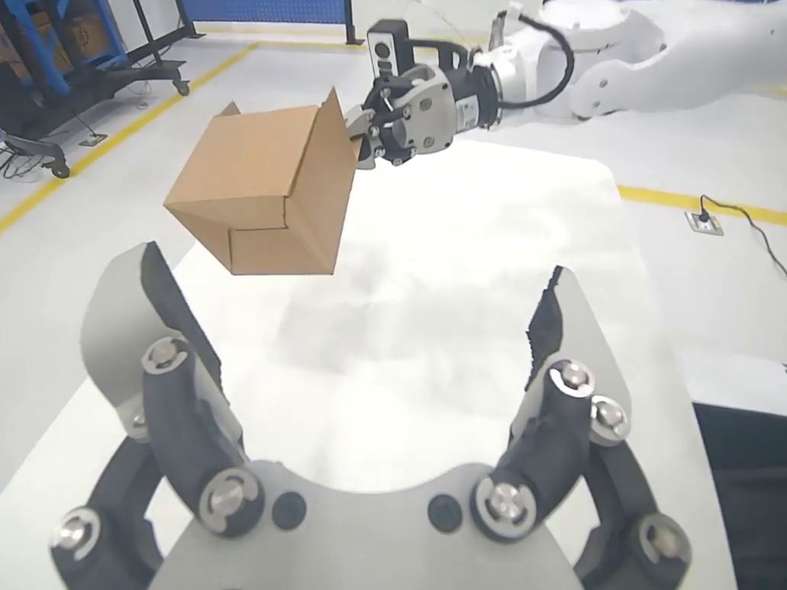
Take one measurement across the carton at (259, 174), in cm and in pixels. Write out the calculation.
True size ≈ 10.6 cm
Edges: (259, 112), (260, 274)
Size in the image = √((260 - 259)² + (274 - 112)²) = 162 px
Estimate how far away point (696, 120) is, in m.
1.97
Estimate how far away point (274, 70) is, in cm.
260.7
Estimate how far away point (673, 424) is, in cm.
33.0
